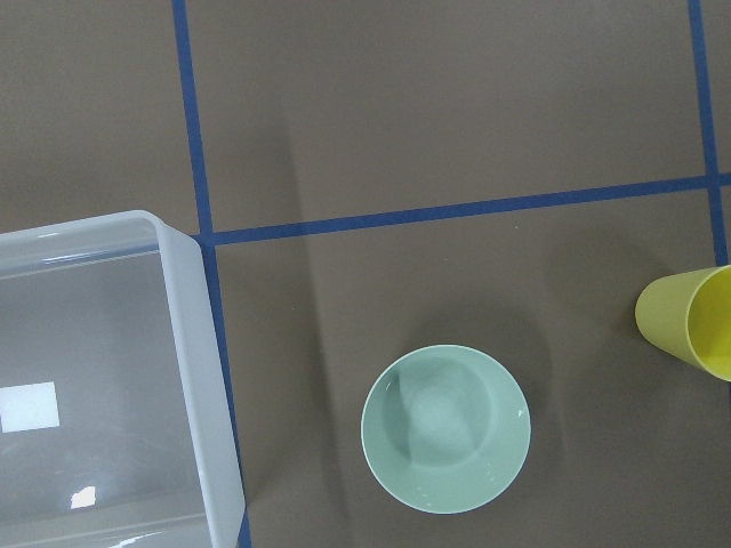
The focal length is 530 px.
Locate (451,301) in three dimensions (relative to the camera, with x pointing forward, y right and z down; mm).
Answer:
(416, 67, 19)

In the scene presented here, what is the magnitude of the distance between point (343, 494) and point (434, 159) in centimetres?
27.2

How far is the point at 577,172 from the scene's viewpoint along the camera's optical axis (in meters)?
0.415

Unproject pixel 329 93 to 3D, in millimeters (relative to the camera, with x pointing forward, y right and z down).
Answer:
(410, -28, -142)

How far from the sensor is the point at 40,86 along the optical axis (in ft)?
1.329

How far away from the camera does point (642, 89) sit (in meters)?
0.414

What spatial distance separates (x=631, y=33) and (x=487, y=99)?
0.125m

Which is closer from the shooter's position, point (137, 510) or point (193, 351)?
point (193, 351)

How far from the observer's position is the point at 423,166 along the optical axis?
41.2 cm

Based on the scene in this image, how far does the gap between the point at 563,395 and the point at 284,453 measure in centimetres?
22.4

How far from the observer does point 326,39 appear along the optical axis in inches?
16.09

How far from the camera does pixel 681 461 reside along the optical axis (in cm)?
42.1

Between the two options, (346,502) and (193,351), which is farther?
(346,502)

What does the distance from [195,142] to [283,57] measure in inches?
3.69

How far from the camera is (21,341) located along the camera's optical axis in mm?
407

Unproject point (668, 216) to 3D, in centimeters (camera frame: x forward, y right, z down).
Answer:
(41.7, 23.8, -4.8)

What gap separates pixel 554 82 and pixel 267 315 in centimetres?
28.7

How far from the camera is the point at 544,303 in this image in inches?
16.41

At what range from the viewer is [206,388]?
0.356 m

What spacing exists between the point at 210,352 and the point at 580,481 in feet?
0.999

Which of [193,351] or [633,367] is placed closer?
[193,351]
